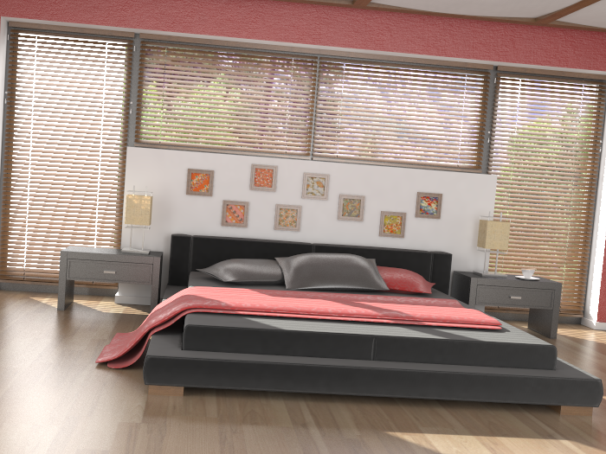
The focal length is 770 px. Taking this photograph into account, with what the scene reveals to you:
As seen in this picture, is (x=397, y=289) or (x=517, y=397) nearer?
(x=517, y=397)

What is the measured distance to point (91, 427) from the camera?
9.73 ft

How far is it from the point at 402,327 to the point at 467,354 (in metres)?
0.38

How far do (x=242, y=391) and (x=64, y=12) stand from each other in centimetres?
351

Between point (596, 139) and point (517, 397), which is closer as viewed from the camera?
point (517, 397)

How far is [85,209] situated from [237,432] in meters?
3.49

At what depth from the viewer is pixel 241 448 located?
2.89 m

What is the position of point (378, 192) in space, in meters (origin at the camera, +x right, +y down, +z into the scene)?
(0.59, -0.27, 6.04)

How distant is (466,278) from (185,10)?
2944mm

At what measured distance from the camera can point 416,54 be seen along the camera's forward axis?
20.2ft

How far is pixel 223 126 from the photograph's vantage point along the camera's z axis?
6110 millimetres

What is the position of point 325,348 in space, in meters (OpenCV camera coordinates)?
(0.11, 0.58, 3.71)

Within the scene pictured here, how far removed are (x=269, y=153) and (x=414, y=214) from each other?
4.11 feet

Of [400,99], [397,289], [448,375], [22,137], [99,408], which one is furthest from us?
[400,99]

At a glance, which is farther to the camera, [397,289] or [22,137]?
[22,137]

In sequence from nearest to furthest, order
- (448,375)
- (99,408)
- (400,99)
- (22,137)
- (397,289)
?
(99,408)
(448,375)
(397,289)
(22,137)
(400,99)

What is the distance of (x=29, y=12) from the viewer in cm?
570

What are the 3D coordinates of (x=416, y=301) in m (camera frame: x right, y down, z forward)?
(0.70, 0.46, 4.79)

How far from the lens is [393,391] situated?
11.8ft

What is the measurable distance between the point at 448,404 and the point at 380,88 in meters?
3.26

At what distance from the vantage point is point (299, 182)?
234 inches

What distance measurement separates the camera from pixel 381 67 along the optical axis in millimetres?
6268

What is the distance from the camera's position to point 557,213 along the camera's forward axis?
257 inches
